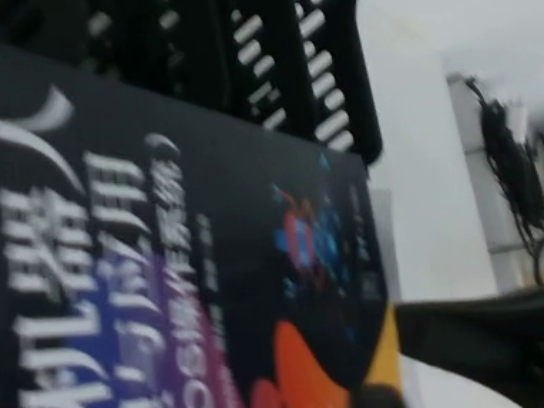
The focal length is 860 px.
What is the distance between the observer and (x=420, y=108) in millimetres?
986

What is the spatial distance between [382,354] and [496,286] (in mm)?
716

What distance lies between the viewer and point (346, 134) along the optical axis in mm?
514

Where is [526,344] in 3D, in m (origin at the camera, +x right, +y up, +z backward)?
(0.115, -0.064, -0.391)

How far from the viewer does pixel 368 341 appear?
0.40m

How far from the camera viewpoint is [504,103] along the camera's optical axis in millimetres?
1345

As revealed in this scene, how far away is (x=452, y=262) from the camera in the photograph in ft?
3.07

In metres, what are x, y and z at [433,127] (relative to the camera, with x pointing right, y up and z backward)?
(0.189, 0.090, -1.015)

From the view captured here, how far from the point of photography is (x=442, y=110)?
106.5cm

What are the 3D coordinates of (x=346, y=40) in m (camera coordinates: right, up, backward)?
(0.045, 0.099, -0.523)

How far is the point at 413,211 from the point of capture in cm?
87.0

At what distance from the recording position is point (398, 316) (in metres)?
0.41

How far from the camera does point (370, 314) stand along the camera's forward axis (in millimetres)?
405
